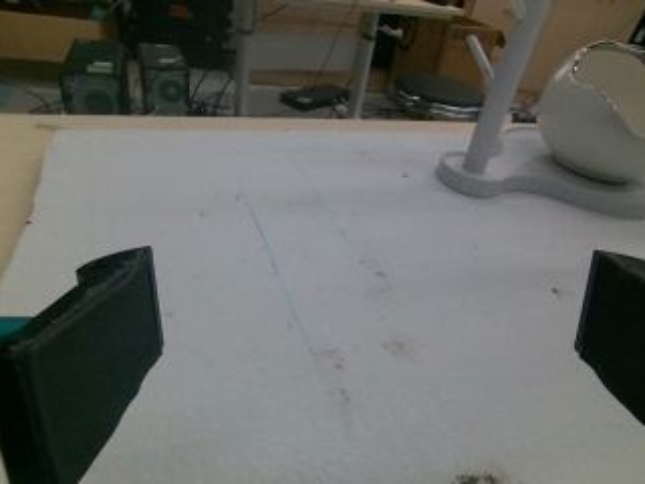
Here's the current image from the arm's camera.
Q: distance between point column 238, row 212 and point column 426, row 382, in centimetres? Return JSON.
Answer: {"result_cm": 16.3}
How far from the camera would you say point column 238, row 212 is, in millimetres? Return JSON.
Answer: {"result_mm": 296}
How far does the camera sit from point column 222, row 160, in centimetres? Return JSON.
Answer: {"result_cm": 35.3}
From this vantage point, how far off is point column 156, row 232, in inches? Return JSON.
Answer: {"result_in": 10.5}
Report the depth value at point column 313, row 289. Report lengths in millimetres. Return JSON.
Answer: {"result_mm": 246}
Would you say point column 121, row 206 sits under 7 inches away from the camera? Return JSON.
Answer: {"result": false}
